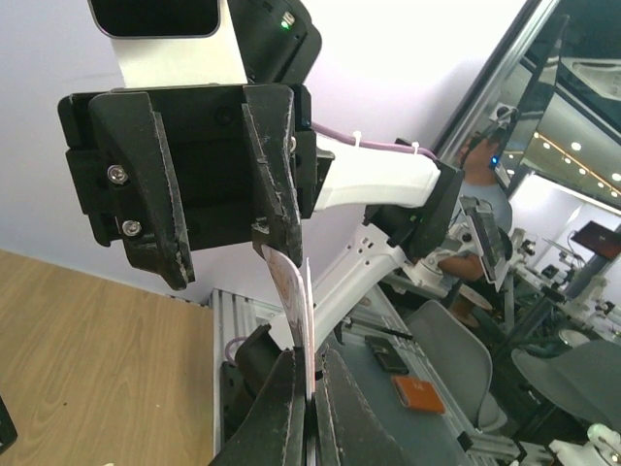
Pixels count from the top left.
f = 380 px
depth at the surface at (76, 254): 26.5 inches.
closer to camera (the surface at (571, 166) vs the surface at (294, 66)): The surface at (294, 66).
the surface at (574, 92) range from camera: 159.4 inches.
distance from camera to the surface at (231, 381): 23.2 inches.
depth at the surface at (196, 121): 5.8 inches.
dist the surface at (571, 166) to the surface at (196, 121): 196.0 inches.
